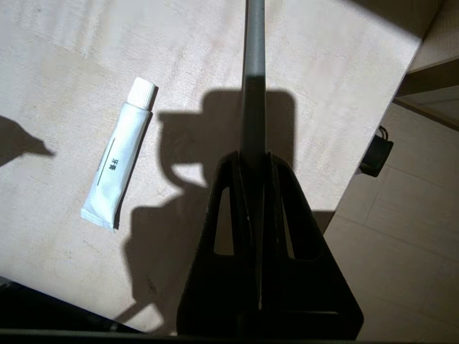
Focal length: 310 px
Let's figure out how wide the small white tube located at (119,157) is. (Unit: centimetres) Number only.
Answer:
1.5
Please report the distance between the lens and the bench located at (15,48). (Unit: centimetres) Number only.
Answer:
14.1
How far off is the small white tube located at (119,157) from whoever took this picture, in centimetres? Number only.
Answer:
13.9
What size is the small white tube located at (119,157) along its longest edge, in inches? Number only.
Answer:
2.9
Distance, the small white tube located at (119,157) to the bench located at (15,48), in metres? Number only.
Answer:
0.070
